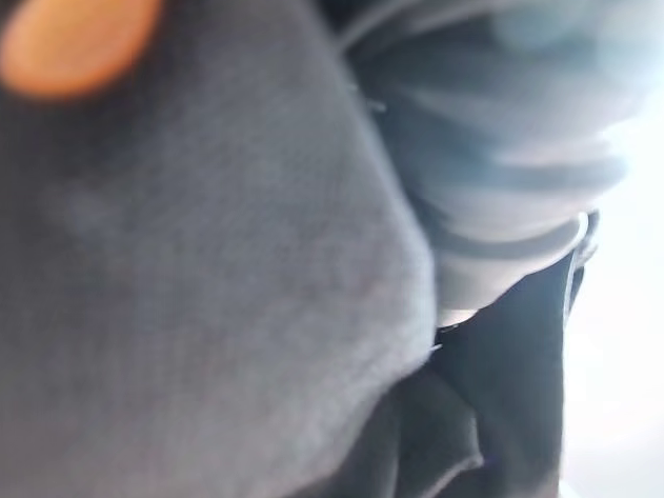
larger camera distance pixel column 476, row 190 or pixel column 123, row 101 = Pixel column 476, row 190
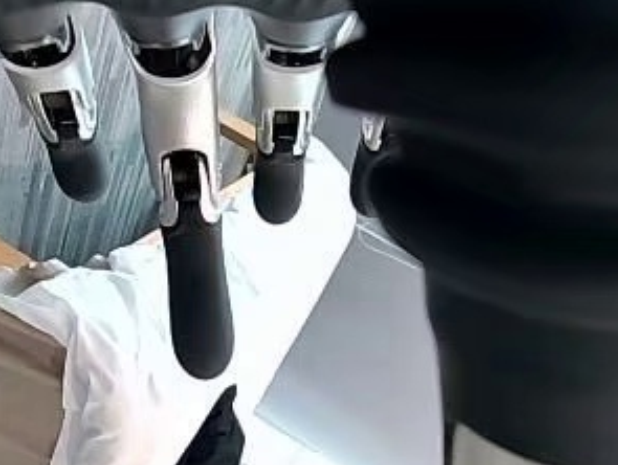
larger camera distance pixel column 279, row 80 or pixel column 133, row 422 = Pixel column 133, row 422
